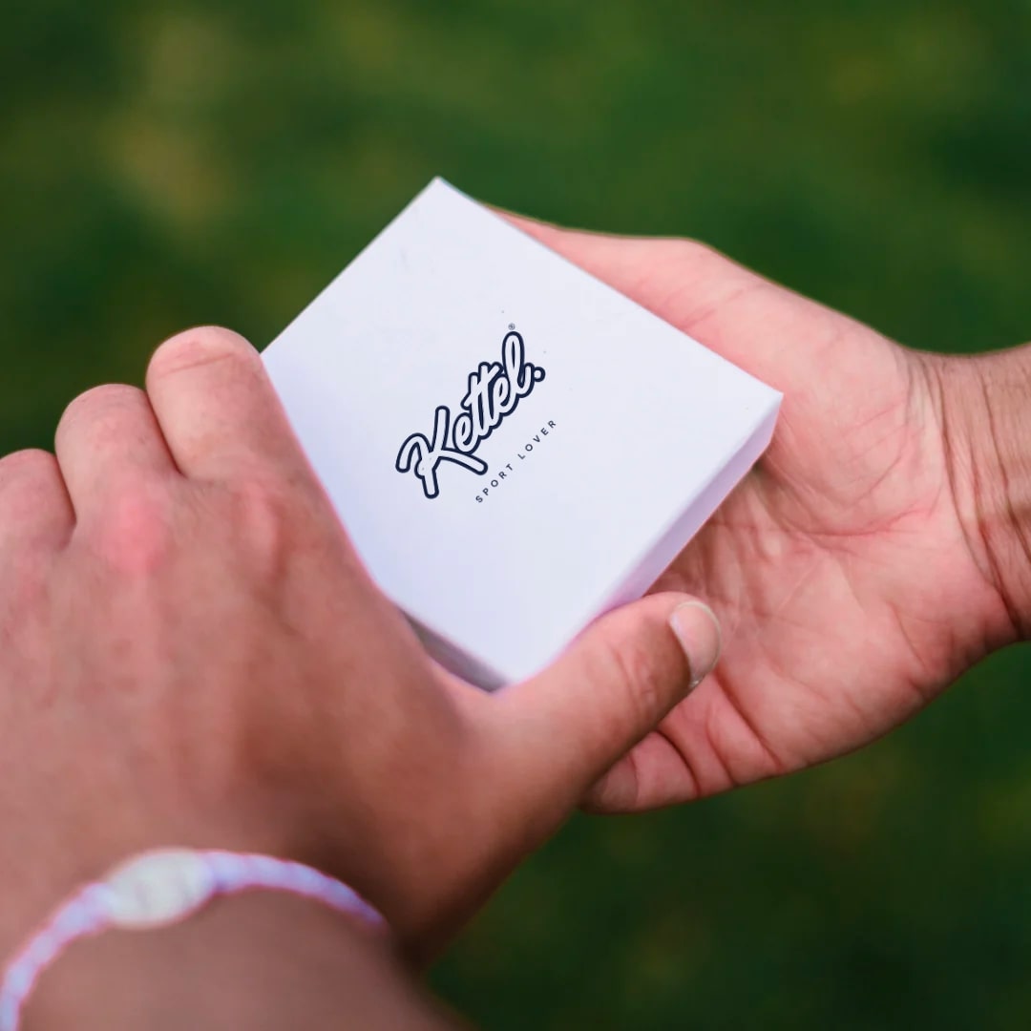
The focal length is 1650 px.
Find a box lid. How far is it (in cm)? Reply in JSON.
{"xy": [507, 431], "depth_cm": 31.7}
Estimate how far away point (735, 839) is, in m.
0.455
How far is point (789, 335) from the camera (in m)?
0.353
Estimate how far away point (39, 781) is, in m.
0.250
